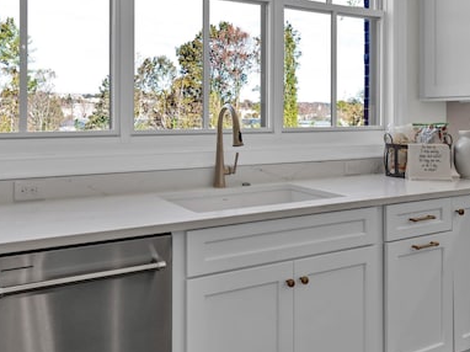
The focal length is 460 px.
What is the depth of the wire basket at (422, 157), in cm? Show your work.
Edges: (383, 154), (451, 162)
True size ≈ 37.4 cm
Size in the image = √((451 - 383)² + (162 - 154)²) = 68 px
Depth = focal length × true size / size in the image = 460 × 37.4 / 68 = 253.0 cm
